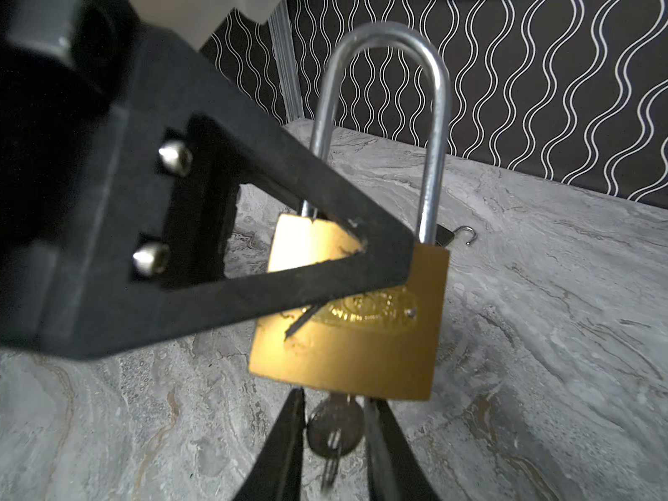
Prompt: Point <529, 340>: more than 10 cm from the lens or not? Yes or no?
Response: Yes.

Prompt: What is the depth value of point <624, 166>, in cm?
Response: 39.8 cm.

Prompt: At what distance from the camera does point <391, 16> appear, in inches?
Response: 20.2 in.

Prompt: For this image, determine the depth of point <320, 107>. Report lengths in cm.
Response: 9.7 cm.

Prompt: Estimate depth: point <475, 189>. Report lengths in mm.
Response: 435 mm.

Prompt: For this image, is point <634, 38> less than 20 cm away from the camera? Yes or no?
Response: No.

